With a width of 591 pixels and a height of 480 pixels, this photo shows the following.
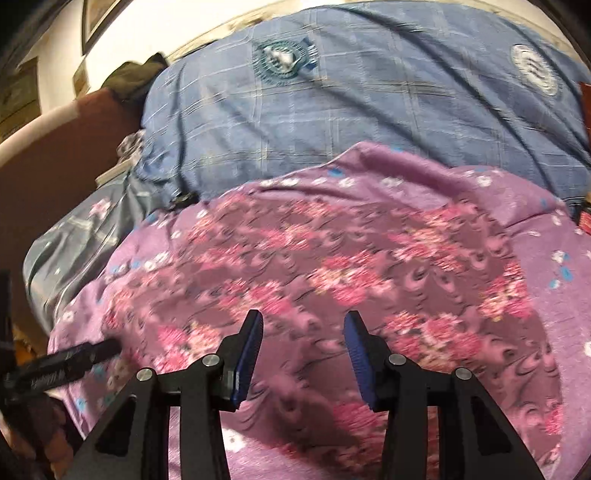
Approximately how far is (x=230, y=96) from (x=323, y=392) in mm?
543

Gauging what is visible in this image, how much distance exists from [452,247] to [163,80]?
2.602 feet

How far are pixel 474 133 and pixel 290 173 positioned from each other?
0.35 m

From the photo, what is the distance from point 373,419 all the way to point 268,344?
94mm

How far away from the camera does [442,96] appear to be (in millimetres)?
279

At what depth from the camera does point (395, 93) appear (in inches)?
12.38

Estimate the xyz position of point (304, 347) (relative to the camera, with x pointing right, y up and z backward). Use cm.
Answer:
(0.6, -7.6, -15.2)

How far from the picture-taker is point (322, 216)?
0.30 m

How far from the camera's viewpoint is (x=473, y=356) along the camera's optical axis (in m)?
0.11

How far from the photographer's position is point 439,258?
0.19 meters

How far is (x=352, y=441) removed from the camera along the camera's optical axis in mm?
92

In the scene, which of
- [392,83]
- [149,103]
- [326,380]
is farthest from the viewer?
[149,103]

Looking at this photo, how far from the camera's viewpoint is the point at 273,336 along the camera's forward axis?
0.547ft

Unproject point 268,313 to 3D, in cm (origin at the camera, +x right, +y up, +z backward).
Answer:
(-2.3, -6.1, -18.8)

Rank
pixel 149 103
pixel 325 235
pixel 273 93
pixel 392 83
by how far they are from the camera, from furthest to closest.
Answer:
pixel 149 103 → pixel 273 93 → pixel 392 83 → pixel 325 235

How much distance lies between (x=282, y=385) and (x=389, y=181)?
1.053ft

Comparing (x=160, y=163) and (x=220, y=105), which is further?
(x=160, y=163)

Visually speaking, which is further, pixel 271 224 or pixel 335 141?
pixel 335 141

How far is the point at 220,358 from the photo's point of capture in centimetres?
7.5

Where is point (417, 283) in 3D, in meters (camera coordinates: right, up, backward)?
(0.103, -0.035, -0.176)

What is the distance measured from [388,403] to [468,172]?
0.32 metres

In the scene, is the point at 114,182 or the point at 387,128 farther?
the point at 114,182

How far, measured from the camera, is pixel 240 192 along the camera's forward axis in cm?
44.8
